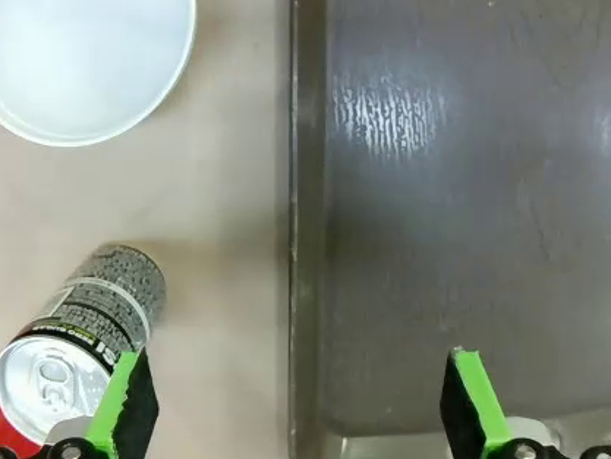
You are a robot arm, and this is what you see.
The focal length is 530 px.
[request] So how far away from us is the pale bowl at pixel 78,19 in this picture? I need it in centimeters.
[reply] Depth: 24.4 cm.
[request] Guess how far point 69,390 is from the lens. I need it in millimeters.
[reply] Roughly 178 mm.
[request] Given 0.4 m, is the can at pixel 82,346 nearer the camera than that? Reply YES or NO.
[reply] YES
